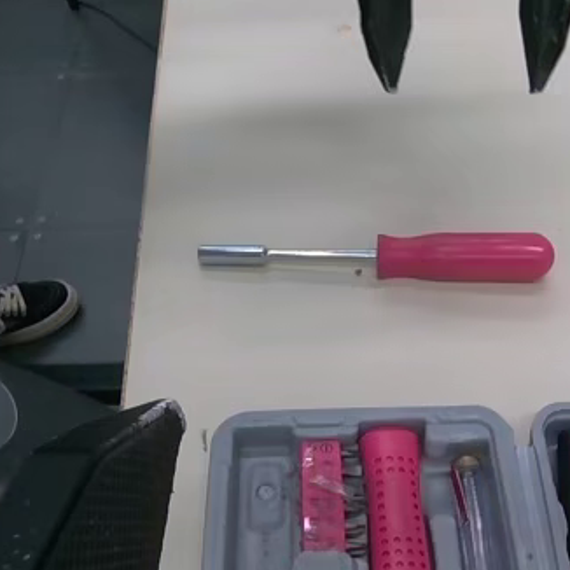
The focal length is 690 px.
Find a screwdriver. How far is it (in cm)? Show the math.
Position in the image: (479, 256)
Edge pixels: (198, 257), (553, 257)
Apparent span = 553 - 198 = 355 px
Real span ≈ 17.2 cm
Depth = focal length × real span / apparent span = 690 × 17.2 / 355 = 33.4 cm
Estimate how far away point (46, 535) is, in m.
0.062
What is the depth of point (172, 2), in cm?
46.5
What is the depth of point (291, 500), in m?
0.270
